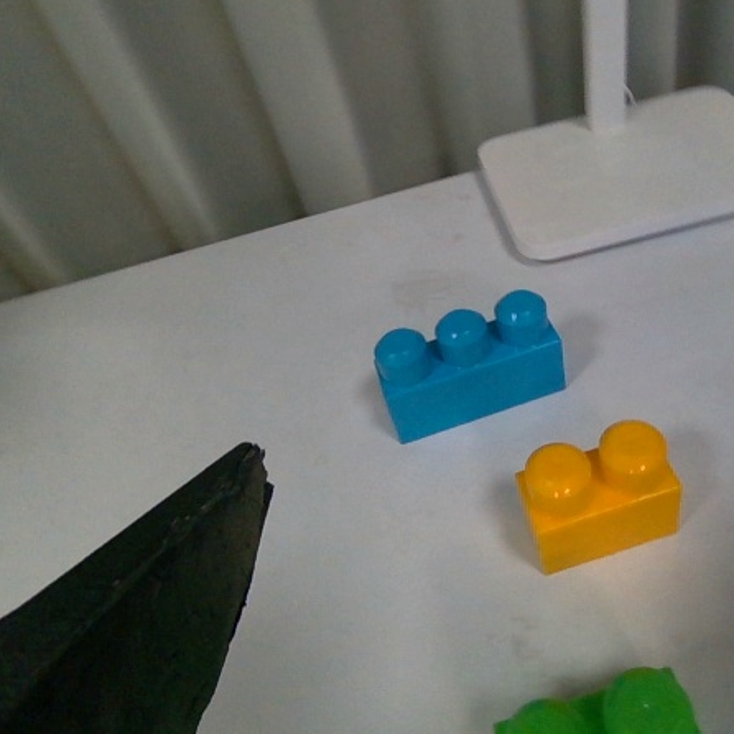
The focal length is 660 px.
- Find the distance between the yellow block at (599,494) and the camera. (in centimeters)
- Somewhere near 27 centimeters.
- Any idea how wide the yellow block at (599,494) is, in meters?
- 0.06 meters or so.
